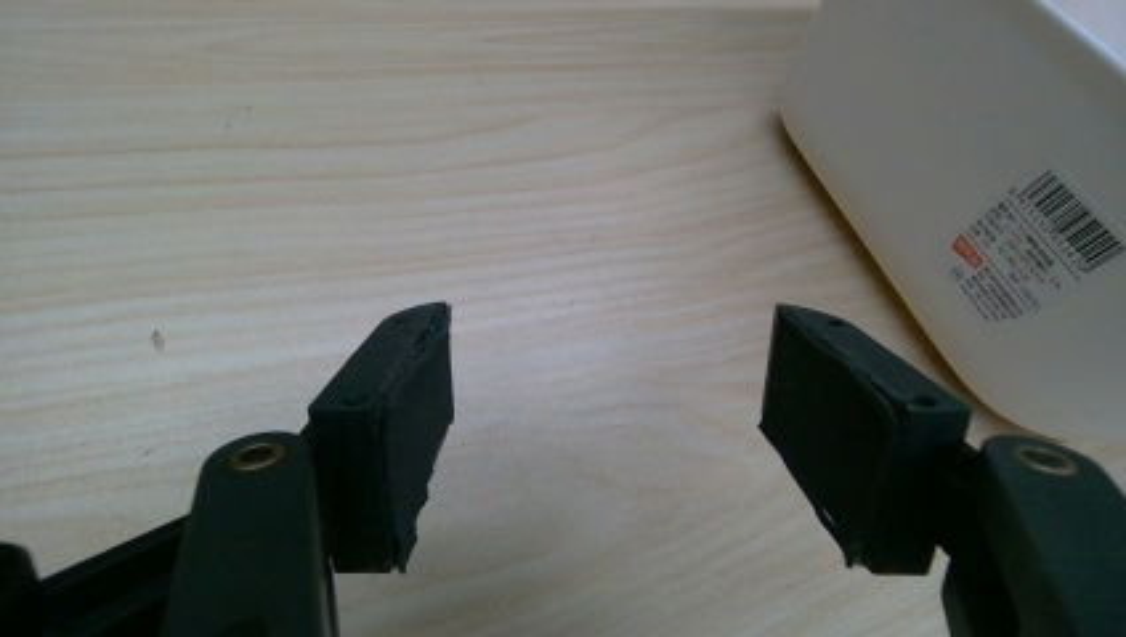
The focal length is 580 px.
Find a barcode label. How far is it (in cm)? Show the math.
Location: (1082, 232)
Edges: (1030, 185), (1107, 262)
Size in the image = √((1107 − 1030)² + (262 − 185)²) = 109 px
Real size ≈ 2.4 cm
Depth = focal length × real size ÷ size in the image = 580 × 2.4 ÷ 109 = 12.8 cm
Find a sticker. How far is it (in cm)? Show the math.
Location: (1034, 248)
Edges: (998, 202), (1060, 298)
Size in the image = √((1060 − 998)² + (298 − 202)²) = 114 px
Real size ≈ 2.8 cm
Depth = focal length × real size ÷ size in the image = 580 × 2.8 ÷ 114 = 14.2 cm
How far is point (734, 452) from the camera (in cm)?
15.4
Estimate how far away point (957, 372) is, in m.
0.172
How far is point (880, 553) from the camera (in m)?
0.074
